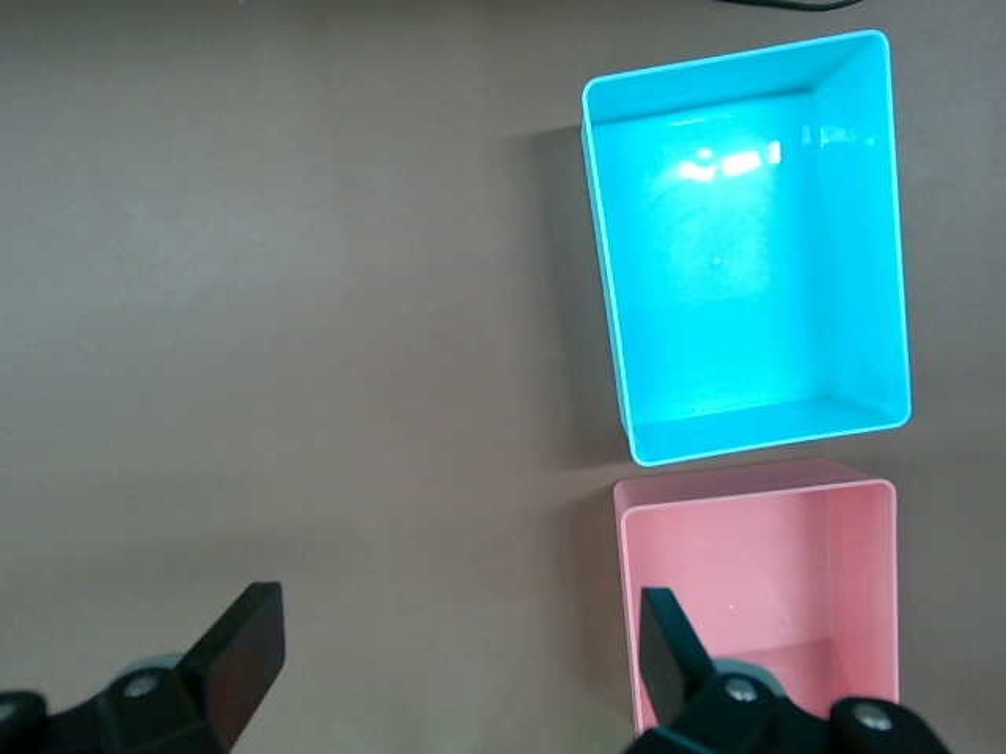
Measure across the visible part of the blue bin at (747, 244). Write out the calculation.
Actual span ~ 32.0 cm
Edges: (729, 55), (785, 443)
Span in pixels = sqrt((785 - 729)**2 + (443 - 55)**2) = 392 px
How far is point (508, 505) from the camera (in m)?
0.628
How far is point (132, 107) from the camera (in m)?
0.569
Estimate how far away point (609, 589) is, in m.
0.641
